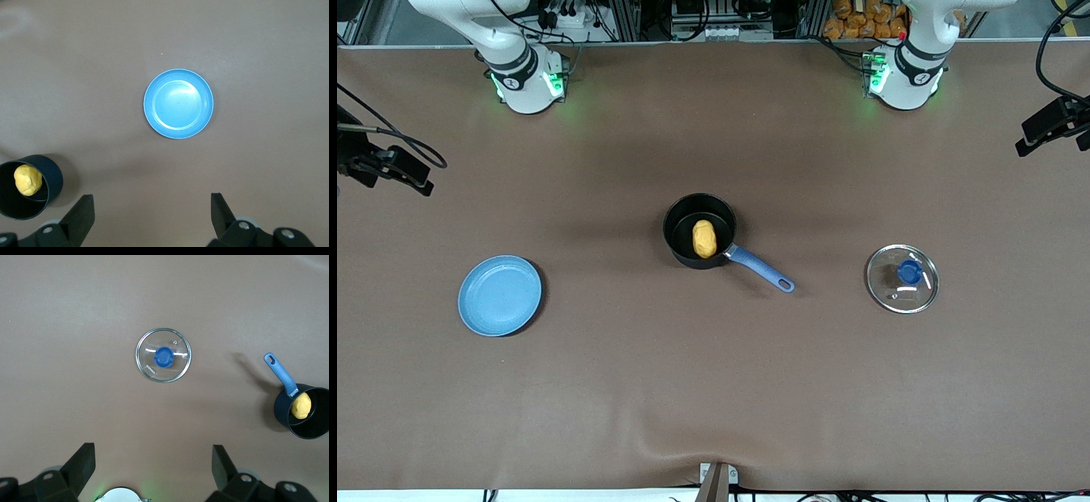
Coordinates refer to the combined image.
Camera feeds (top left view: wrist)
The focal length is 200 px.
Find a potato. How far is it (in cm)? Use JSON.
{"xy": [28, 179], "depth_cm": 57.1}
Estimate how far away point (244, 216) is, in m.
0.621
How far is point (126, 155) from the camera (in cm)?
60.8
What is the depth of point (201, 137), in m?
0.595
